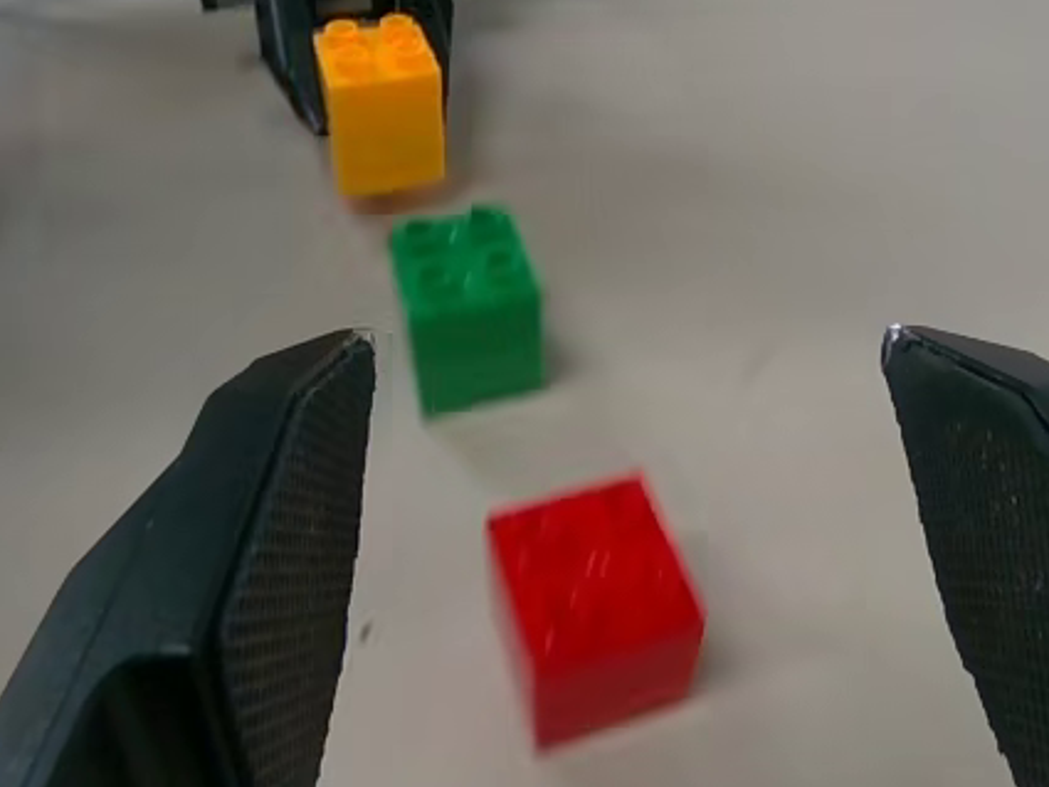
### For the red cube at pixel (593, 600), is its width over 0.076 metres? Yes or no?
No

